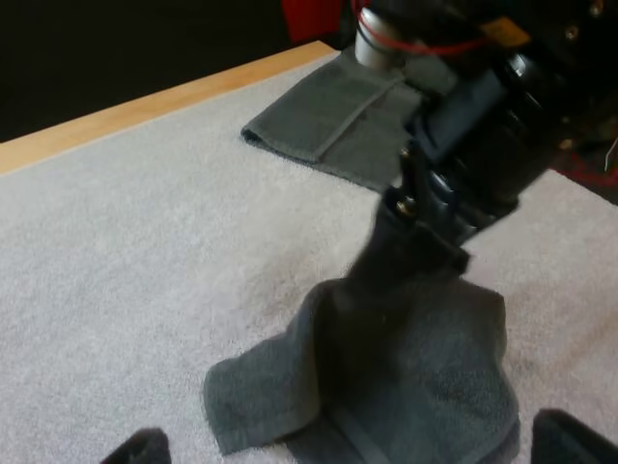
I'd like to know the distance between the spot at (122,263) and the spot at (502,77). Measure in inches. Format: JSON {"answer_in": 15.1}
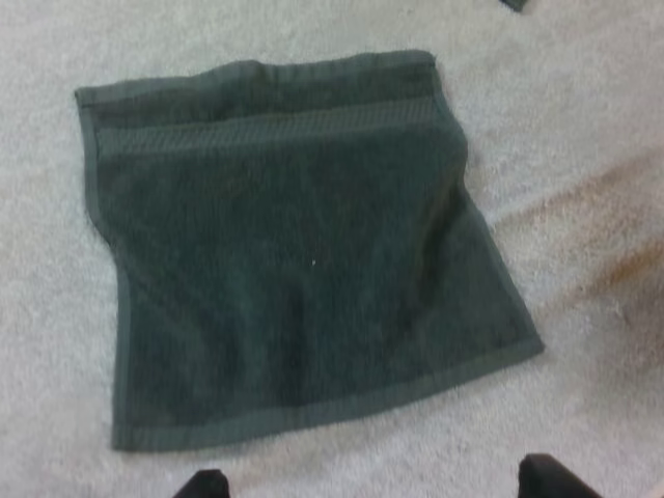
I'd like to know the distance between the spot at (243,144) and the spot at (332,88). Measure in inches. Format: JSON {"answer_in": 3.3}
